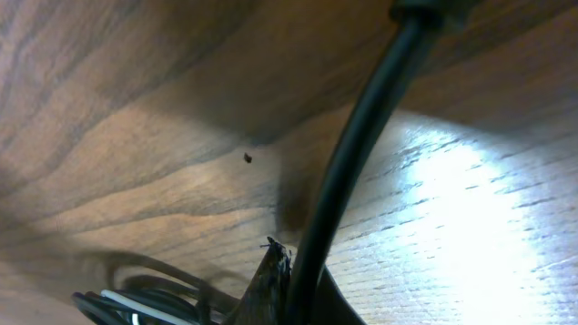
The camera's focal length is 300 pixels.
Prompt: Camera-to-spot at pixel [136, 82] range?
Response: 7.8 cm

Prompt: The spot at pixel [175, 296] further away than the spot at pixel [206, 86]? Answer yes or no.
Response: yes

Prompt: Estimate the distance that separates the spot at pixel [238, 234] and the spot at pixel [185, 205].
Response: 2.1 cm

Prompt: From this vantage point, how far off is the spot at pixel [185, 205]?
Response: 10.5 cm

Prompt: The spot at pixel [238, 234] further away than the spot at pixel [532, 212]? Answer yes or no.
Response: yes

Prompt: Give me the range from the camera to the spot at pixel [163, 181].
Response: 10.0 cm

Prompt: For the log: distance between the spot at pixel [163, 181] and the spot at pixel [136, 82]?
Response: 3.6 cm

